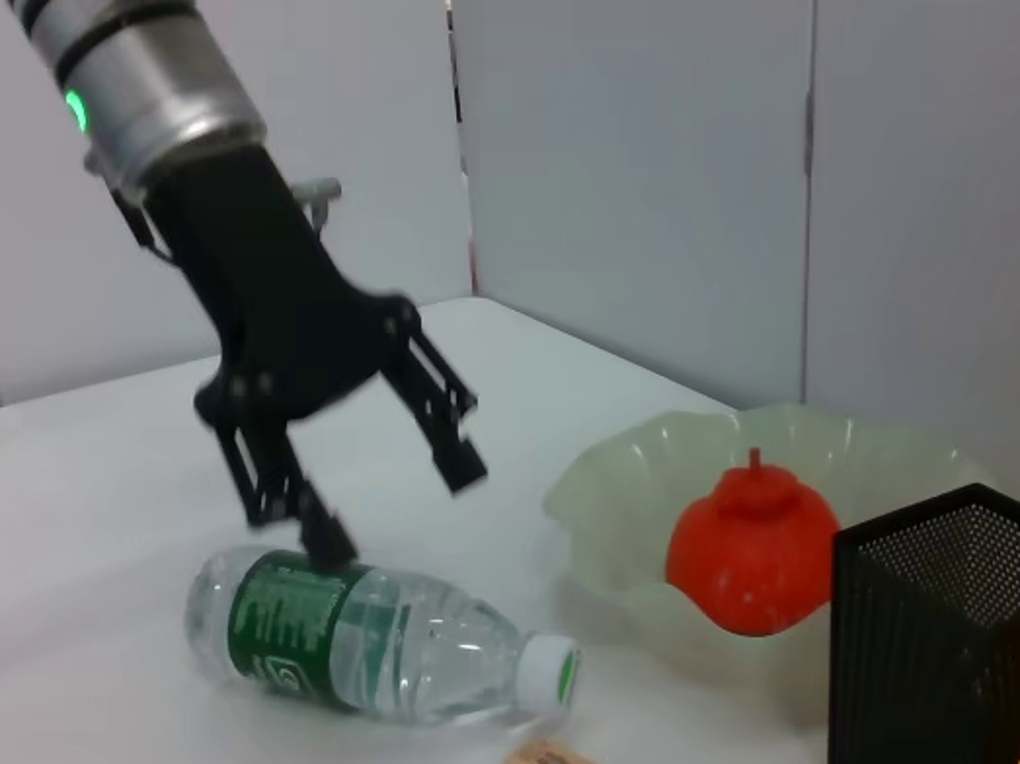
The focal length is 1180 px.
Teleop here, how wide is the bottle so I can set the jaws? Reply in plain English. To fit around the bottle, the fingers should spread 6.3 centimeters.
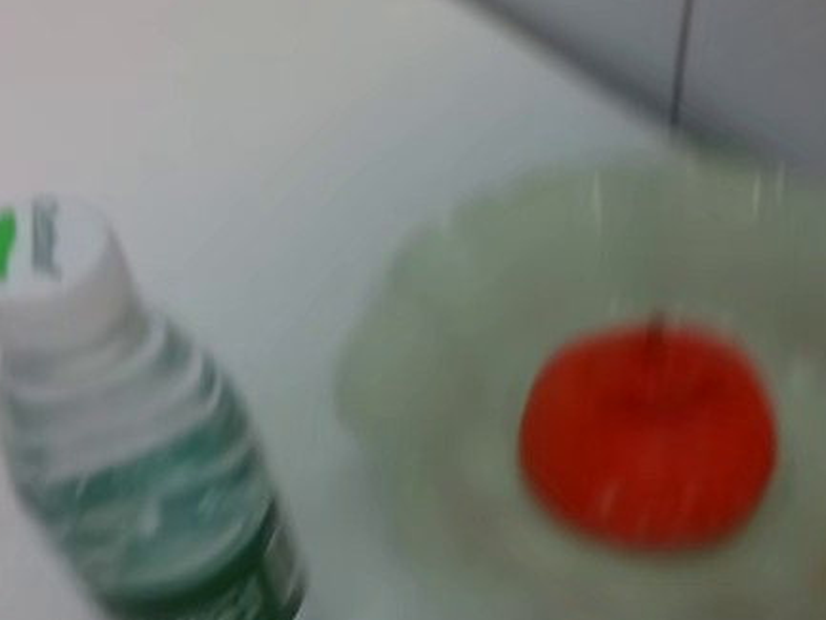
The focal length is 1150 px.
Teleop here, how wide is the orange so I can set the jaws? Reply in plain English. To fit around the orange, the fingers should spread 8.2 centimeters.
